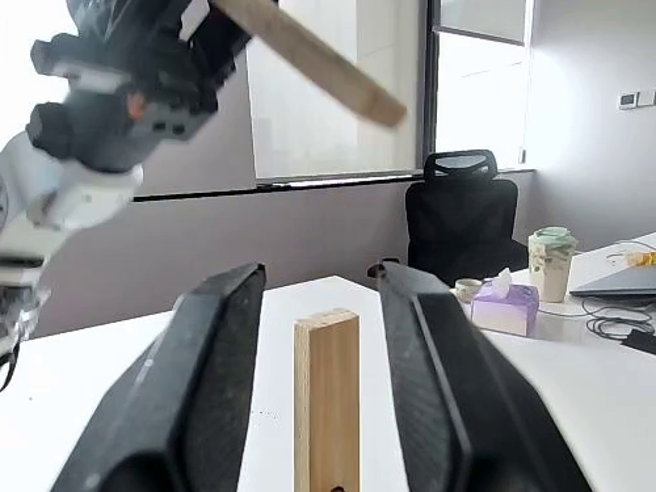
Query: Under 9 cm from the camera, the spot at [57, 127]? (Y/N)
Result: N
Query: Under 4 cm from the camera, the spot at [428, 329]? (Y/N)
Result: N
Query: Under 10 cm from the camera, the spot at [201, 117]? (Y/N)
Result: N
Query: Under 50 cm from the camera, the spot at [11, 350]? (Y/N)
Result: Y
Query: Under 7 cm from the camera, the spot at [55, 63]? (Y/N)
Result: N
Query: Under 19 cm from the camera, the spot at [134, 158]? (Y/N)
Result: N
